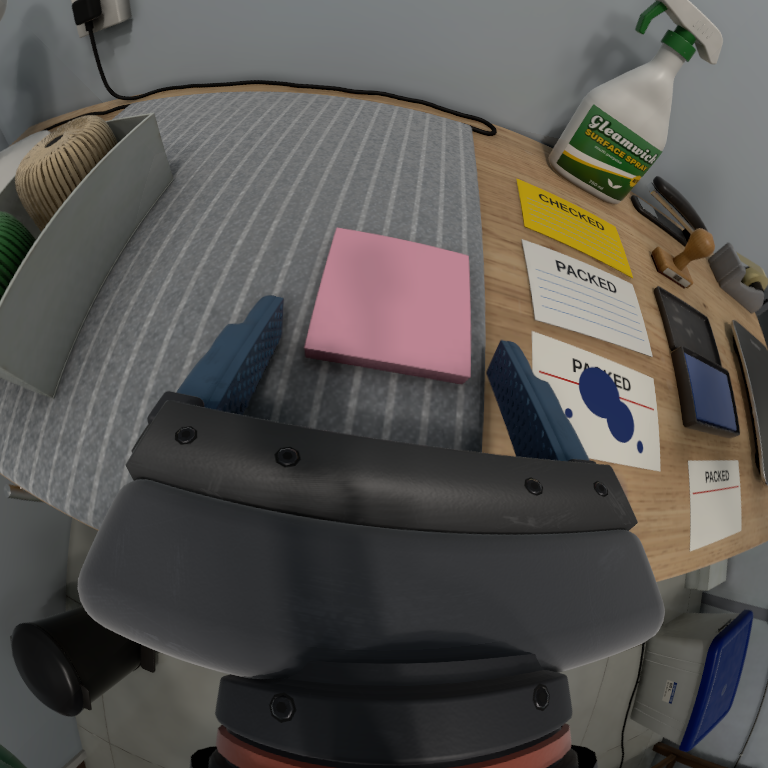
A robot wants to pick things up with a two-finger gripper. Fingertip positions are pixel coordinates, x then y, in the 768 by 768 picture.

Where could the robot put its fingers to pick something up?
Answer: [[307, 286], [477, 319]]

